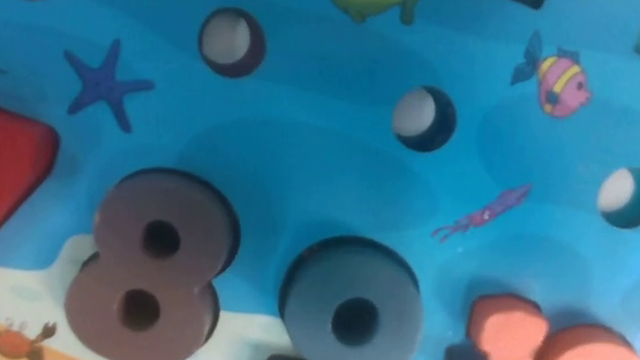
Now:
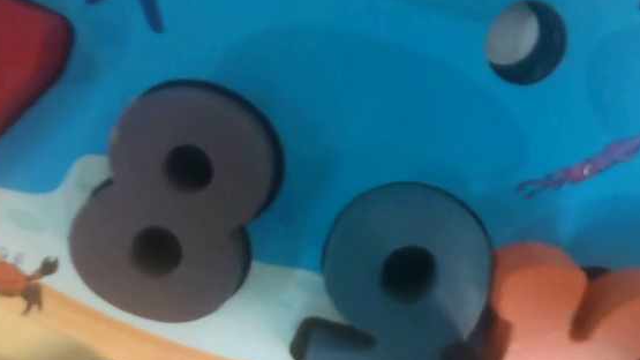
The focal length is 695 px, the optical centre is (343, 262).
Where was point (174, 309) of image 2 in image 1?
[156, 357]
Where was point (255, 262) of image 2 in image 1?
[222, 312]
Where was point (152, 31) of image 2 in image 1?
[123, 132]
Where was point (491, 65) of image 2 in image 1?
[399, 138]
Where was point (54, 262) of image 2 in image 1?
[53, 326]
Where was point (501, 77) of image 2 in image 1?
[408, 147]
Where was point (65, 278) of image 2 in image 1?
[63, 339]
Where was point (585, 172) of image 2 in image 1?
[485, 217]
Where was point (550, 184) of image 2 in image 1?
[459, 228]
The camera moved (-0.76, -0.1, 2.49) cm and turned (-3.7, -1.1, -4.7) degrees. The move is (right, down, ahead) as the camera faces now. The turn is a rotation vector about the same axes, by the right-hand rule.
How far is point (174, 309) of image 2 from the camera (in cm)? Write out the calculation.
Same point in image 1: (156, 357)
Lens distortion: small
Without the rotation = (156, 357) rotated by (3.7, 1.1, 4.7) degrees = (166, 296)
Shift in y = 296 − 309 = -13 px
Pixels from centre = 296 − 262 = 34 px
Depth = (focal length × move down − pixels from centre × move ahead) / shift = (695 × (-0.1) − 34 × 2.49) / (-13) = (-69.5 − 84.66) / (-13) = -154.16 / (-13) = 11.9 cm
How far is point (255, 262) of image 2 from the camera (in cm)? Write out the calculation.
Same point in image 1: (222, 312)
Lens distortion: small
Without the rotation = (222, 312) rotated by (3.7, 1.1, 4.7) degrees = (234, 258)
Shift in x = 234 − 255 = -21 px
Pixels from centre = 234 − 343 = -109 px
Depth = (focal length × move right − pixels from centre × move ahead) / shift = (695 × (-0.76) − (-109) × 2.49) / (-21) = (-528.2 − (-271.41)) / (-21) = -256.79 / (-21) = 12.2 cm
